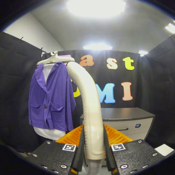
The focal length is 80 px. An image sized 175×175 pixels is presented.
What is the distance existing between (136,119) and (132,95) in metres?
0.662

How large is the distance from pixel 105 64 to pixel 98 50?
320mm

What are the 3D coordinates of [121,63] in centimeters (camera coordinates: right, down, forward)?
(49.2, -41.5, 106.2)

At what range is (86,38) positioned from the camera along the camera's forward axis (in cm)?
221.8

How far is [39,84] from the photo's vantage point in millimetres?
497

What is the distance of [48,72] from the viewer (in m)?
0.573

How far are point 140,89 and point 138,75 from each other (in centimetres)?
25.6

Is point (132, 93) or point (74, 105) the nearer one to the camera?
point (74, 105)

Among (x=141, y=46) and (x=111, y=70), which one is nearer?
(x=111, y=70)

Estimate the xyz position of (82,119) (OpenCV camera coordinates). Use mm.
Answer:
(-32, 218, 433)

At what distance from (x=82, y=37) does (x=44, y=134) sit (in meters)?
2.935

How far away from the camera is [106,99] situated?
3.236ft

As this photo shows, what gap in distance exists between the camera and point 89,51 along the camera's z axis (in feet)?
3.847

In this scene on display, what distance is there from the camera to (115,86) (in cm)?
101.2

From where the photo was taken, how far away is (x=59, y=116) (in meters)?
0.466

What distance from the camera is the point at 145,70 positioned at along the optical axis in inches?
35.51

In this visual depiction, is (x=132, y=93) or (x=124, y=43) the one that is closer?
(x=132, y=93)
